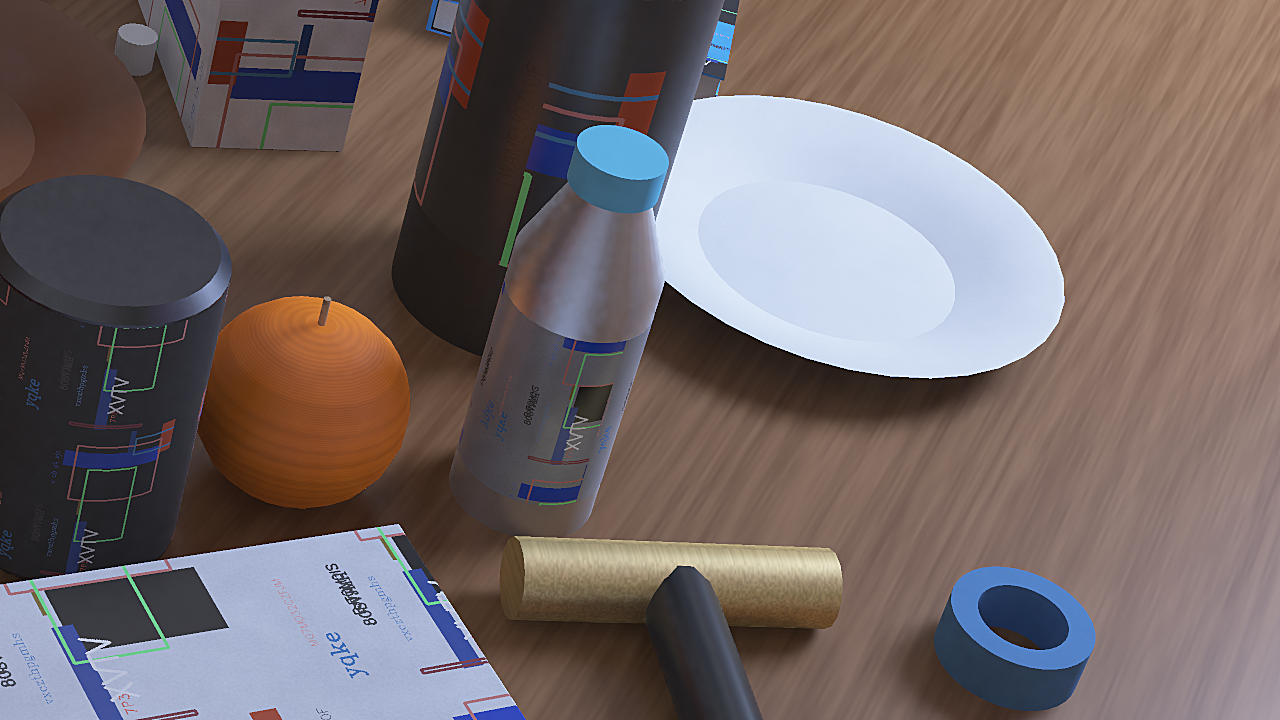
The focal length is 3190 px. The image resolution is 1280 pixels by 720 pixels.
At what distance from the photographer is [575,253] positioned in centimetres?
100.6

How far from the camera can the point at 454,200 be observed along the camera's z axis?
1.115 metres

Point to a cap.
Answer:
[136,48]

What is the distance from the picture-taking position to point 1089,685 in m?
1.079

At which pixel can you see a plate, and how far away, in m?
[852, 241], 1.258 m

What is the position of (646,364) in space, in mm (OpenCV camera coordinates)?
(2, 2, 1163)

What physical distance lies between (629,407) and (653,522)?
0.207ft

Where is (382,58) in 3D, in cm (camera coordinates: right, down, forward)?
(-10.4, -12.2, 128.5)

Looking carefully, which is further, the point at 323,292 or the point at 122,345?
the point at 323,292

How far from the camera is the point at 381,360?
3.358ft

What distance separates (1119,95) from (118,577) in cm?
64.7

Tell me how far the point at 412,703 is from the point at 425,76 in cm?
43.5

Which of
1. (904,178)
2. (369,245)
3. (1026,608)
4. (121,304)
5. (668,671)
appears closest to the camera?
(121,304)

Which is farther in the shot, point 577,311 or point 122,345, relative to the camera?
point 577,311

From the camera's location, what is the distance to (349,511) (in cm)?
105.3

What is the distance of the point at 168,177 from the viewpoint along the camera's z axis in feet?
3.871

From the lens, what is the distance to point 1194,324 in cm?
128.1

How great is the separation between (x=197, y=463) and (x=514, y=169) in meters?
0.150

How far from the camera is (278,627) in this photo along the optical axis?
3.000 feet
